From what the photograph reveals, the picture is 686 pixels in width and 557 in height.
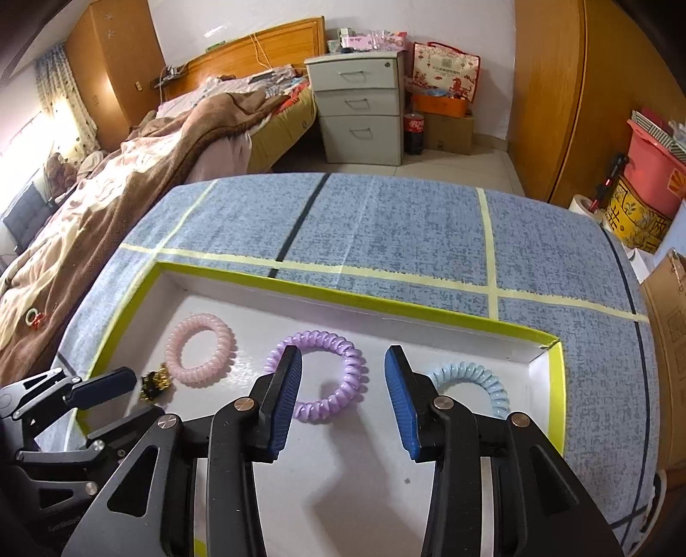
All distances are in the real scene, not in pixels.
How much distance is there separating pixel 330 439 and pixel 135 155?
128.4cm

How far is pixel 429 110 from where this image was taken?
1057 millimetres

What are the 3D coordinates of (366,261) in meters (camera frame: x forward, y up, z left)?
(0.181, 0.018, -0.017)

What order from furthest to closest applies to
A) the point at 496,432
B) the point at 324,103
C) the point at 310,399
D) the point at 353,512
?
the point at 324,103 > the point at 310,399 > the point at 353,512 > the point at 496,432

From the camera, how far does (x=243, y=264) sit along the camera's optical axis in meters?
0.199

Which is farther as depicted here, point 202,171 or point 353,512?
point 202,171

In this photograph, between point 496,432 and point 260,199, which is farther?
point 260,199

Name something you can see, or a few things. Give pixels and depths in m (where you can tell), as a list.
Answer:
- black-and-gold ornament [153,386]: 0.131 m
- pink coil hair tie [201,349]
- light blue coil hair tie [475,384]
- lime-edged white tray [429,306]
- purple coil hair tie [320,369]

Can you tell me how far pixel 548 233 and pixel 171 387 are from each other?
0.316 m

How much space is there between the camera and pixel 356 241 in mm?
193

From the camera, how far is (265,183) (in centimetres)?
26.6

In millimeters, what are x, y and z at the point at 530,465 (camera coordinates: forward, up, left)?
(45, -48, -51)

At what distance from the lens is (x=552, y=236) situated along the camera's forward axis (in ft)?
0.562

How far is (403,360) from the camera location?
10.5 cm

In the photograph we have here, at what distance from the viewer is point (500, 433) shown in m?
0.064

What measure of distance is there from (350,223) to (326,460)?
0.167 metres

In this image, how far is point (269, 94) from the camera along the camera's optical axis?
968mm

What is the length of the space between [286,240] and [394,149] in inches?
44.37
